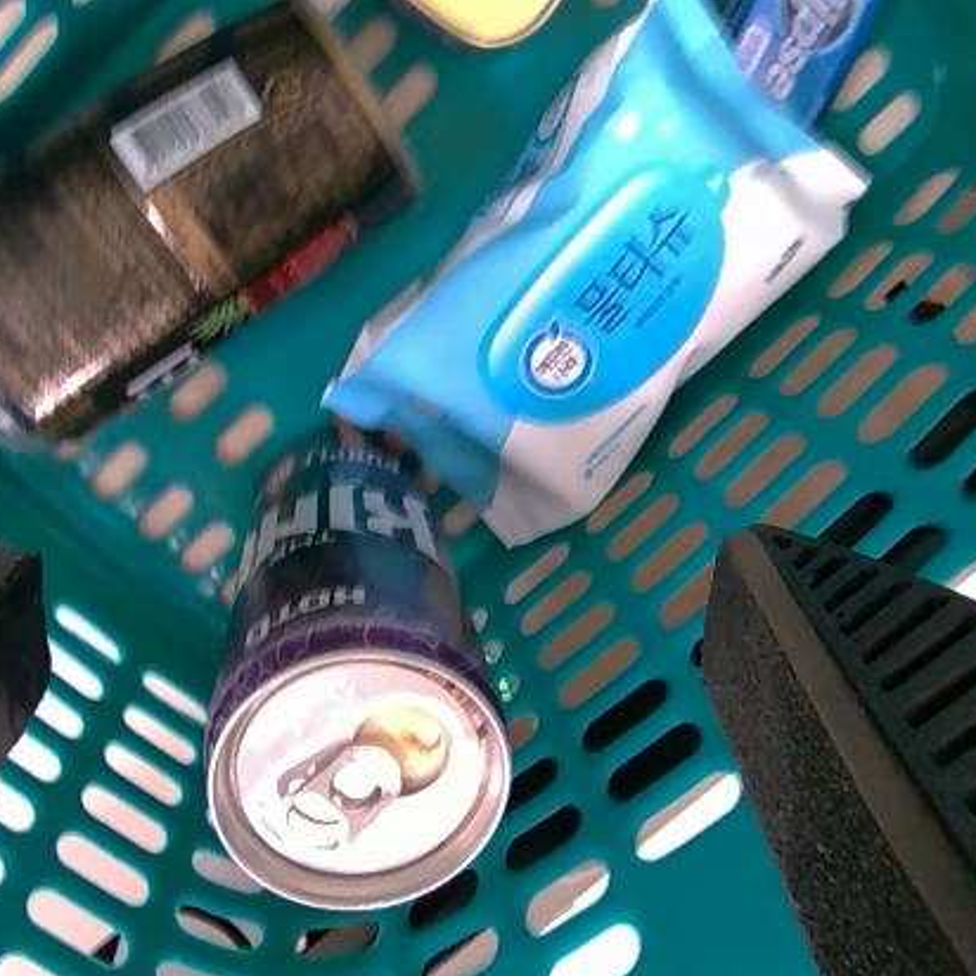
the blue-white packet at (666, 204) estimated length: 14.1 centimetres.
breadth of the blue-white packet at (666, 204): 7.1 centimetres.
